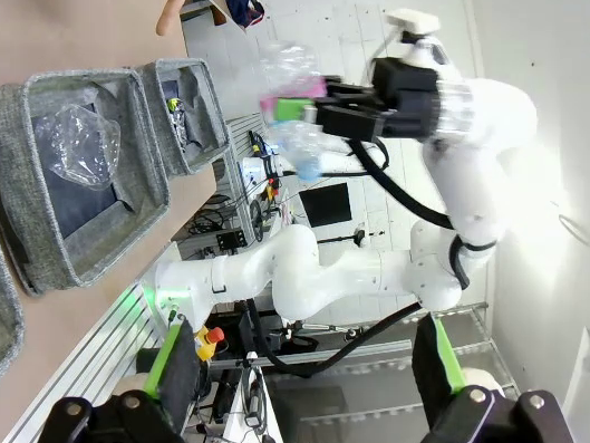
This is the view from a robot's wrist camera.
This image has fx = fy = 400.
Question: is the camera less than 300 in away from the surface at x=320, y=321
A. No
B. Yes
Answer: B

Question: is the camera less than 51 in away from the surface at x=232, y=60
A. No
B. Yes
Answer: A

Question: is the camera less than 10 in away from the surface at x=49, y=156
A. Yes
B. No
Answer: B

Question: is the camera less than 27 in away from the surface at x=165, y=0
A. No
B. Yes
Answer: A

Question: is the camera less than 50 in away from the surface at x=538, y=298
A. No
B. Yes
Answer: A

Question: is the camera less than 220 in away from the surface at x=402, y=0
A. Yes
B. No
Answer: A

